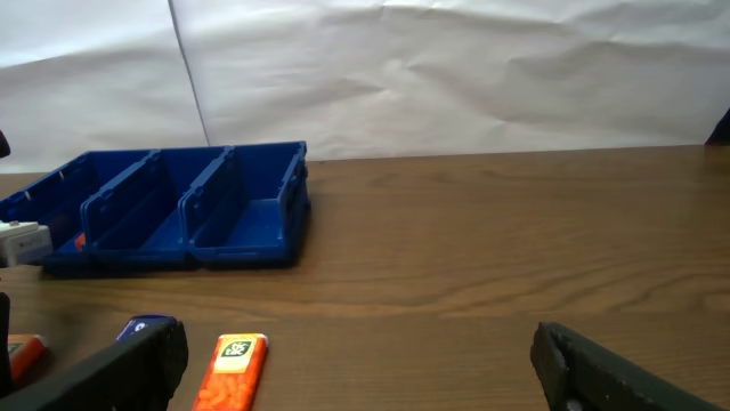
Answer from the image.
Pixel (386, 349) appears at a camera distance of 29.0 centimetres.
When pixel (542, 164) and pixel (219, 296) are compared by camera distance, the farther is pixel (542, 164).
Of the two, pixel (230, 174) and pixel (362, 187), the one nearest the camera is pixel (230, 174).
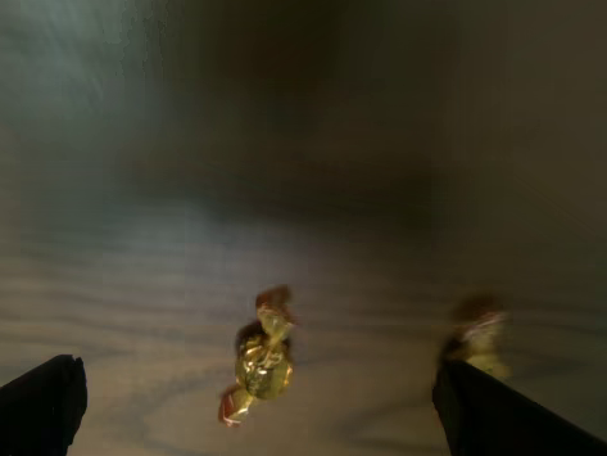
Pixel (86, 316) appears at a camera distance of 14.2 centimetres.
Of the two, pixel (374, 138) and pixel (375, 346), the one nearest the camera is pixel (374, 138).
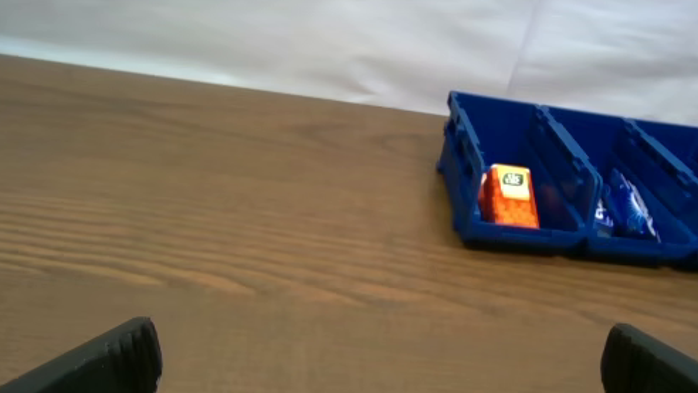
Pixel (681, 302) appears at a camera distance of 36.4 centimetres.
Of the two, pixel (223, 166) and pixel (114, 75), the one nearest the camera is pixel (223, 166).
